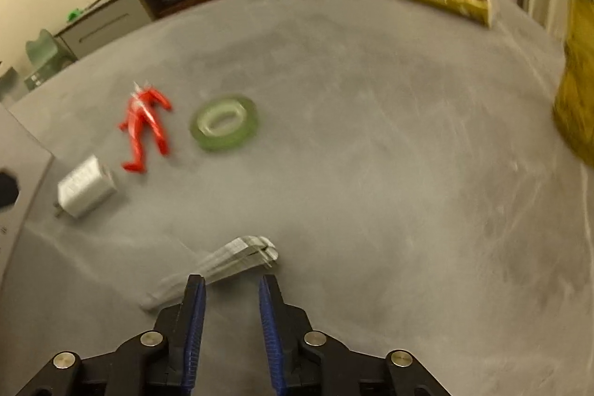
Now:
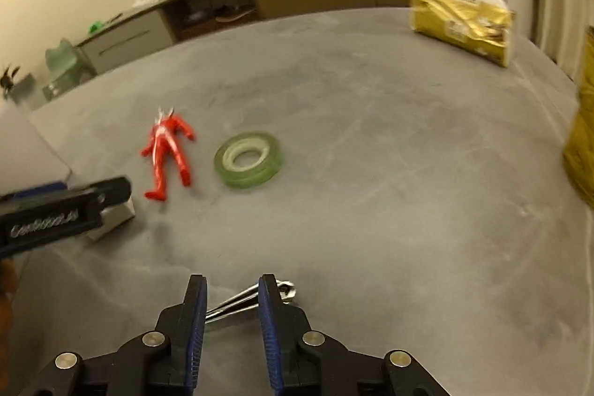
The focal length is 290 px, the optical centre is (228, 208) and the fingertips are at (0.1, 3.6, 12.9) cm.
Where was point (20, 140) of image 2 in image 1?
[0, 130]
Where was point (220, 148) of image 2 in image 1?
[197, 115]
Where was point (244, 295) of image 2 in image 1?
[228, 261]
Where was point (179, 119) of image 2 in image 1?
[156, 92]
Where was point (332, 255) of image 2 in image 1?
[316, 213]
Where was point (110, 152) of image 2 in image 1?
[91, 132]
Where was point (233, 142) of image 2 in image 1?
[211, 108]
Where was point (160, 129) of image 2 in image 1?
[137, 103]
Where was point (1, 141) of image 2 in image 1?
out of view
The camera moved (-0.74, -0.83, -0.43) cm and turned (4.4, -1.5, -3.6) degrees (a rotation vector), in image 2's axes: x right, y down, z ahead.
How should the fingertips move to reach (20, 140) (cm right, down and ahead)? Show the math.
Same point in image 1: (0, 130)
Lens distortion: too large to triangulate
Depth: about 23.6 cm
Right of the camera: about -21.5 cm
Down from the camera: about -7.0 cm
Offset = (right, down, depth) - fingertips = (-21.5, -7.0, 23.6) - (0.1, 3.6, 12.9) = (-21.6, -10.6, 10.7) cm
Is that point where the fingertips would close? no
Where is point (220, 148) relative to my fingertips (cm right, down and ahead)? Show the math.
Same point in image 1: (197, 115)
Lens distortion: small
Corrected for the turn = (197, 115) rotated by (-4.4, 1.5, 3.6) degrees = (210, 138)
Shift in x = 210 - 220 = -10 px
Pixels from centre = 210 - 228 = -18 px
Depth = (focal length * move right - pixels from centre * move ahead) / shift = (290 * (-0.74) - (-18) * (-0.43)) / (-10) = (-214.6 - 7.74) / (-10) = -222.34 / (-10) = 22.2 cm
Right of the camera = (x - centre x) * depth / focal length = (220 - 228) * 22.2 / 290 = -0.6 cm
Down from the camera = (y - centre y) * depth / focal length = (148 - 208) * 22.2 / 290 = -4.6 cm
Offset = (right, down, depth) - fingertips = (-0.6, -4.6, 22.2) - (0.1, 3.6, 12.9) = (-0.7, -8.2, 9.3) cm
Is that point where the fingertips would close? no
